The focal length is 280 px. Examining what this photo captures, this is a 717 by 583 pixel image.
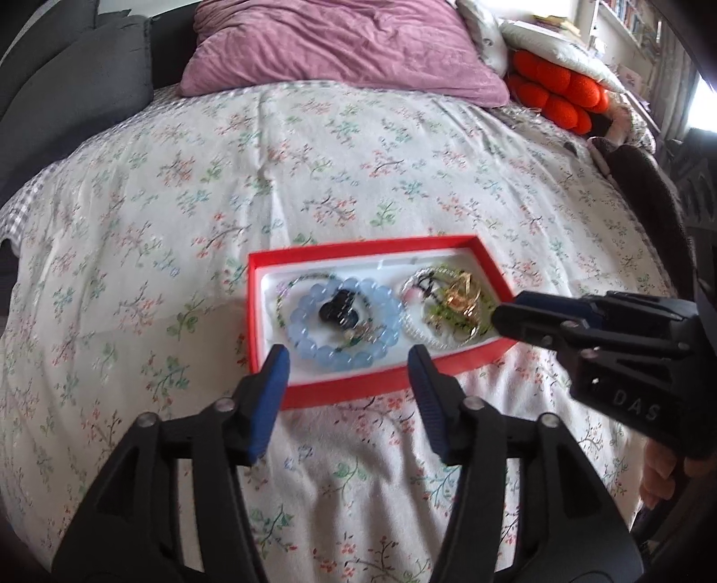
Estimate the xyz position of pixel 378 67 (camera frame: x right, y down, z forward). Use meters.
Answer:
(0.070, -0.468, 0.465)

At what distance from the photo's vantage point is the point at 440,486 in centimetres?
14.3

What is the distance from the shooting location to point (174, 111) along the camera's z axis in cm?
34.8

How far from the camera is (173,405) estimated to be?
15.3 centimetres

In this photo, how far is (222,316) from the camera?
0.644 feet

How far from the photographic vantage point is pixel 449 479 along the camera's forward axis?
14.6 centimetres

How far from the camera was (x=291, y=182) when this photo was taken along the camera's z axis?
11.53 inches

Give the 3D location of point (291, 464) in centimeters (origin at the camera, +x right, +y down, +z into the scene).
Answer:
(-3.6, 11.7, 14.6)

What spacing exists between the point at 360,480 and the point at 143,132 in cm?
54.0

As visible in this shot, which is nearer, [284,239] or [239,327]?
[239,327]

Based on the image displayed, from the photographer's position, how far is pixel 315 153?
314 millimetres

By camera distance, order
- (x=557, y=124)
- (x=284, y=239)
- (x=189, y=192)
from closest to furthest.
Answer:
(x=284, y=239), (x=189, y=192), (x=557, y=124)

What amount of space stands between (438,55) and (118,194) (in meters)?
0.726

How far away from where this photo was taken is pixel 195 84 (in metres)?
0.403

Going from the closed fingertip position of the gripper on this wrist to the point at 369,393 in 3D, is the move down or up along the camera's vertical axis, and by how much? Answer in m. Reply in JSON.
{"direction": "down", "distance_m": 0.038}

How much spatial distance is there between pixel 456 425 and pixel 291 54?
2.073 ft

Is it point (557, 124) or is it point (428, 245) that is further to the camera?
point (557, 124)

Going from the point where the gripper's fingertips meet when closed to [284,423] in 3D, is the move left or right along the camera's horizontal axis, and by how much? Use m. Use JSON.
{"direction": "left", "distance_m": 0.041}

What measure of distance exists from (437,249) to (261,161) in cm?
23.2

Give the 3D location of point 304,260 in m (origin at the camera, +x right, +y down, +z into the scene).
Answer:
(-0.029, -0.015, 0.188)

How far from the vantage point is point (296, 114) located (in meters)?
0.334

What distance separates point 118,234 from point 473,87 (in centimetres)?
78.8

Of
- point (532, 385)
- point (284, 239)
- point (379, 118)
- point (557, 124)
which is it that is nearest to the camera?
point (532, 385)

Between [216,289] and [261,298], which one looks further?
[216,289]

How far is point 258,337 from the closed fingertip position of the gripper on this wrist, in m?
0.056

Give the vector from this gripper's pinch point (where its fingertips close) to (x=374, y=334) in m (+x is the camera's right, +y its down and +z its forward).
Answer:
(0.017, -0.003, 0.034)

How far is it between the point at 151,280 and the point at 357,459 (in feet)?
0.749
